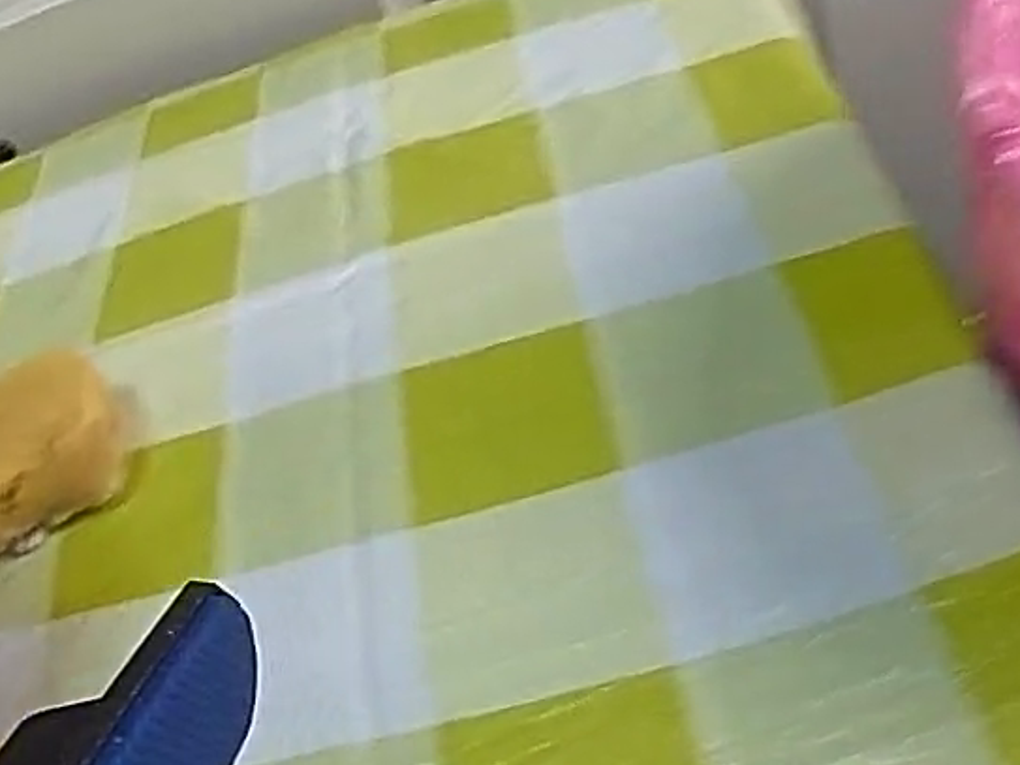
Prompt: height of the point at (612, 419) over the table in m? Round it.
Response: 0.00 m

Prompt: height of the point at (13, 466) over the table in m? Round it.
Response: 0.03 m

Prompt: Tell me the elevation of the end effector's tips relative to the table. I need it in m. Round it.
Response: 0.11 m

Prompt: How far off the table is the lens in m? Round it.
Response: 0.23 m

